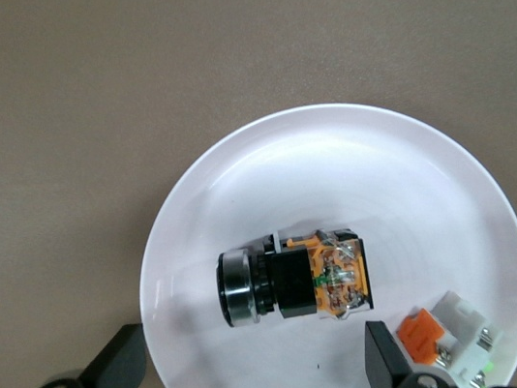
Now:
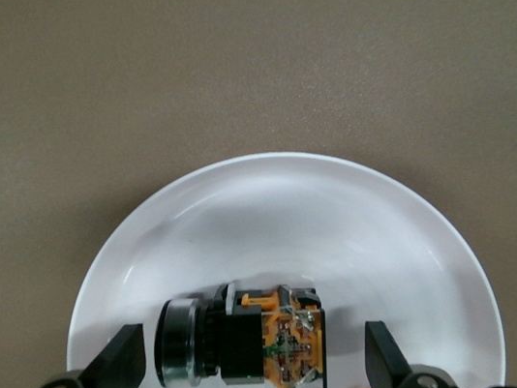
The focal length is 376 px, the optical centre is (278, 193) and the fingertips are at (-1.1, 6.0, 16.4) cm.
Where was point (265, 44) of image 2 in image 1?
[275, 16]
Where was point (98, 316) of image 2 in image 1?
[162, 279]
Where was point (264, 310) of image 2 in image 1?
[309, 246]
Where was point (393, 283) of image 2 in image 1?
[419, 214]
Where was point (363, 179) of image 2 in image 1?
[380, 123]
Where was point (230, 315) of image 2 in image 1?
[280, 254]
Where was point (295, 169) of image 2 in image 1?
[316, 123]
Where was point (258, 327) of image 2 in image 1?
[306, 261]
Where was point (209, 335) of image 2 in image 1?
[263, 275]
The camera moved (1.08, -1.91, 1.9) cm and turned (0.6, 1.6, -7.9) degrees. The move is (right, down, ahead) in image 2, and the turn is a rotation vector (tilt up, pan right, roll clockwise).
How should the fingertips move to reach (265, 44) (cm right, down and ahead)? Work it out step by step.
Same point in image 1: (275, 16)
Lens distortion: small
With the camera's turn undone = (275, 16) rotated by (-0.6, -1.6, 7.9) degrees = (289, 21)
Parallax in x = 289 - 265 = 24 px
Pixels from centre = 289 - 278 = 11 px
Depth = (focal length * move right - pixels from centre * move ahead) / parallax = (376 * 1.08 - 11 * 1.9) / 24 = (406.08 - 20.9) / 24 = 385.18 / 24 = 16.0 cm
Right of the camera = (x - centre x) * depth / focal length = (265 - 278) * 16.0 / 376 = -0.6 cm
Down from the camera = (y - centre y) * depth / focal length = (44 - 193) * 16.0 / 376 = -6.3 cm
From the fingertips = (right, down, depth) - fingertips = (-0.6, -6.3, 16.0) - (-1.1, 6.0, 16.4) = (0.5, -12.3, -0.4) cm
Between the fingers? no
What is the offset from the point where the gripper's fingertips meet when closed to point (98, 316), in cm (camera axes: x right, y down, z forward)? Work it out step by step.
Same point in image 1: (162, 279)
Lens distortion: small
With the camera's turn undone = (162, 279) rotated by (-0.6, -1.6, 7.9) degrees = (139, 266)
Parallax in y = 266 - 316 = -50 px
Pixels from centre = 266 - 193 = 73 px
Depth = (focal length * move down - pixels from centre * move ahead) / parallax = (376 * (-1.91) - 73 * 1.9) / (-50) = (-718.16 - 138.7) / (-50) = -856.86 / (-50) = 17.1 cm
Right of the camera ~ -8.3 cm
Down from the camera ~ 5.7 cm
From the fingertips = (right, down, depth) - fingertips = (-8.3, 5.7, 17.1) - (-1.1, 6.0, 16.4) = (-7.2, -0.3, 0.7) cm
Between the fingers? no
